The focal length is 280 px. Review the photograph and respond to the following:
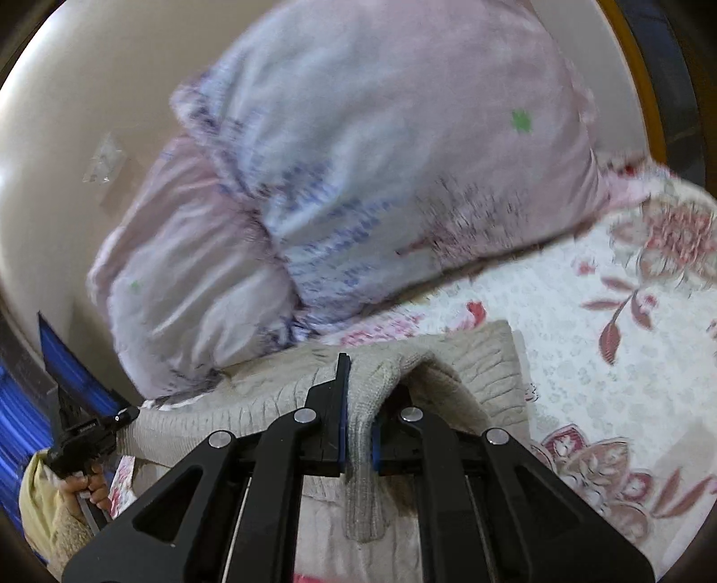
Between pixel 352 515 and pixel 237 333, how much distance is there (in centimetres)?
30.9

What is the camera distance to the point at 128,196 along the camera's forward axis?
0.36m

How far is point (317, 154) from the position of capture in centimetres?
24.2

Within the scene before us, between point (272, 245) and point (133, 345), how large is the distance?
0.33 metres

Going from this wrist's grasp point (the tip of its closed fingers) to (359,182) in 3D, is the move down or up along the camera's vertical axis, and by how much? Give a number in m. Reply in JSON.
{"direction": "up", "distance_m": 0.137}

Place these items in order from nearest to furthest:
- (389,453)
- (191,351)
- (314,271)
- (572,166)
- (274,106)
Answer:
(389,453) → (572,166) → (274,106) → (314,271) → (191,351)

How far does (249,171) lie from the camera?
0.28 m

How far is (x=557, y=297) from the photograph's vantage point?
19.3 centimetres

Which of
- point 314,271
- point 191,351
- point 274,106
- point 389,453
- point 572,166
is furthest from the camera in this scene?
point 191,351

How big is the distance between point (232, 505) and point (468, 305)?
0.25 meters

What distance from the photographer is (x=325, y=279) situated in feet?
1.01

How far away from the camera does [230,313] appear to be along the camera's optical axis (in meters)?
0.33

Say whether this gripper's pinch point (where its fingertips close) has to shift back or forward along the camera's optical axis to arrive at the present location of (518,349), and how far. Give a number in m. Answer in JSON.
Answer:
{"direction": "forward", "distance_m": 0.057}

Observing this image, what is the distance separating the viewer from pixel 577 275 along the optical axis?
19.3cm

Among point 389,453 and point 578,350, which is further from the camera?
point 578,350

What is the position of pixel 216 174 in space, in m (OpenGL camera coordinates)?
(-0.183, 0.152, -0.304)

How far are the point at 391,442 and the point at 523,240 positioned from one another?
0.829 ft

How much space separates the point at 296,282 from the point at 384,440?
286 millimetres

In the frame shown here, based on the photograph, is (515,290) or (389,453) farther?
(515,290)

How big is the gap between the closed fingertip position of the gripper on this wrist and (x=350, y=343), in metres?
0.18

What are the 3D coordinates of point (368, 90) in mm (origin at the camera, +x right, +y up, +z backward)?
(10, 179, -199)

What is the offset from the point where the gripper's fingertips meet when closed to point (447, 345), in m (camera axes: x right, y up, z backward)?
(0.069, -0.005, -0.074)

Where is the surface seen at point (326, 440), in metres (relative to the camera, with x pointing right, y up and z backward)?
(-0.008, -0.041, -0.068)

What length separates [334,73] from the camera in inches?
7.81

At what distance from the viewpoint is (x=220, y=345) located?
0.34 meters

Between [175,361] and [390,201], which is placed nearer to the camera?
[390,201]
